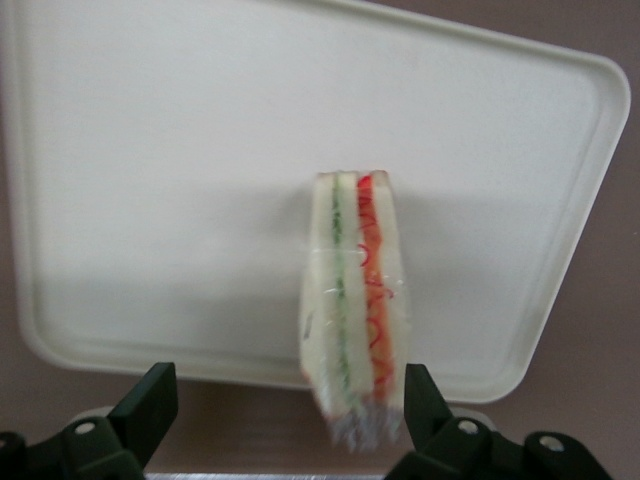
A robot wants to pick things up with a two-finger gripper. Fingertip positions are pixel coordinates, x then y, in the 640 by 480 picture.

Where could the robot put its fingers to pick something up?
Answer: [[289, 292], [421, 312]]

